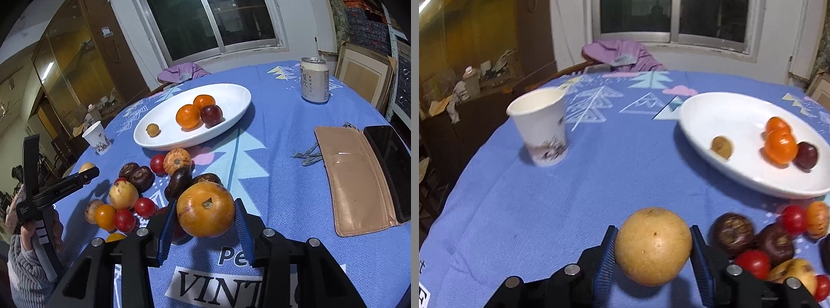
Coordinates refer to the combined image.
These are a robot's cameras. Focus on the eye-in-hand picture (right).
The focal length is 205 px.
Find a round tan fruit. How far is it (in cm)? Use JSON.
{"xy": [653, 246], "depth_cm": 9.5}
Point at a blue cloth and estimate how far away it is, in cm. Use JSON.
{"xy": [556, 211], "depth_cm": 18.7}
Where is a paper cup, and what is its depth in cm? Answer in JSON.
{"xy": [541, 126], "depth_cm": 19.6}
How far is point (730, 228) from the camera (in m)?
0.157
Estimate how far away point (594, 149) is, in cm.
26.3
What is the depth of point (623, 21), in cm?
108.5
